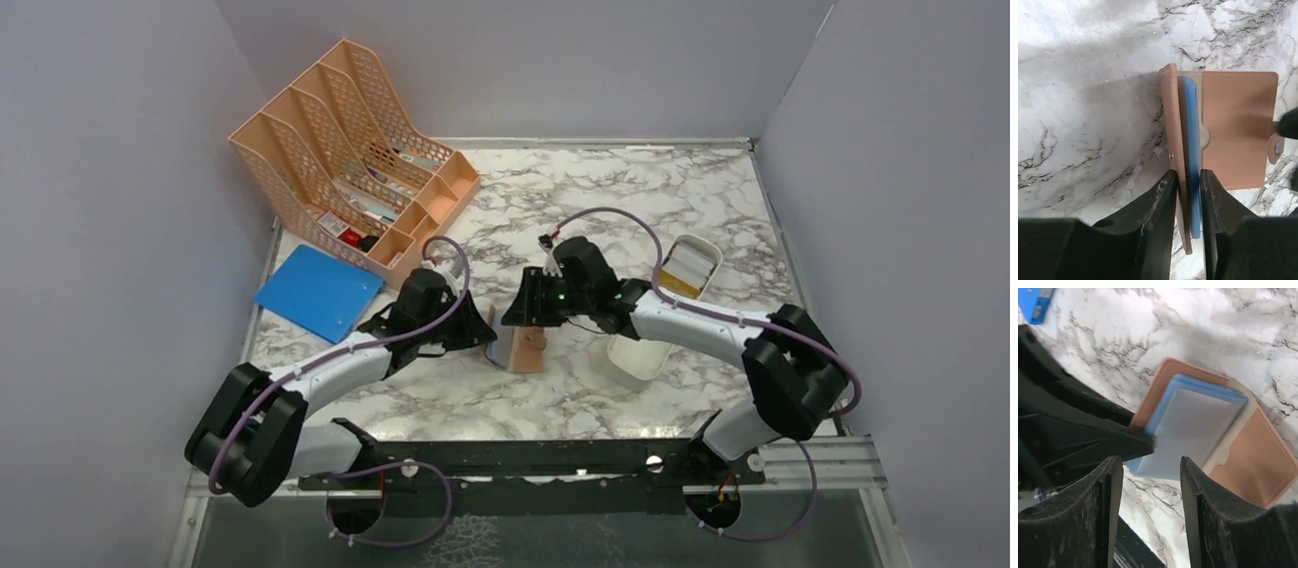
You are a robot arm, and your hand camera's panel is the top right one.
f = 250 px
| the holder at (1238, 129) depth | 7.9 inches |
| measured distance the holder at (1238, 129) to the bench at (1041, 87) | 5.5 inches |
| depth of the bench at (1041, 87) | 5.9 inches |
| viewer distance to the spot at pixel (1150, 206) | 3.6 inches |
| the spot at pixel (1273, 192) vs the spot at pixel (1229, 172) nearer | the spot at pixel (1229, 172) |
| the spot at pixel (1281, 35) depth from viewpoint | 9.9 inches |
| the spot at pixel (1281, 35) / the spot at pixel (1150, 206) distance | 9.8 inches |
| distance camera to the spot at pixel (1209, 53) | 8.1 inches |
